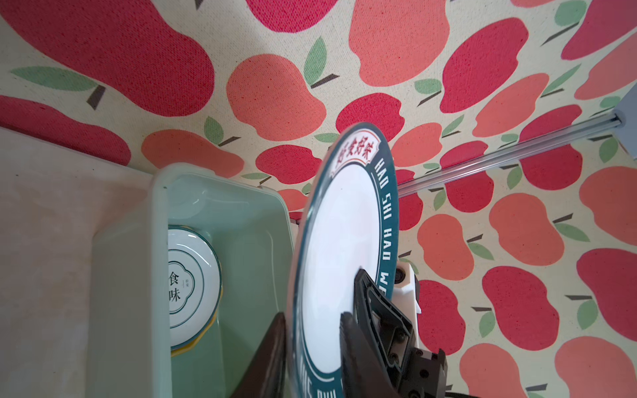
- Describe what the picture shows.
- A white plate with a dark teal rim and lettering is held on edge by a black gripper, next to a pale green bin with another round white plate inside, against a cream surface printed with red and coral fruit.
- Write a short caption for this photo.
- A black gripper holds a plate beside a pale green bin on a fruit-print cloth.
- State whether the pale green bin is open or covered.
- The bin is open at the top.
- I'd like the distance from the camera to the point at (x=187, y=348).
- Roughly 14.2 inches
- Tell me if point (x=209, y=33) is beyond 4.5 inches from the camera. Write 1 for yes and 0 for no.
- 1
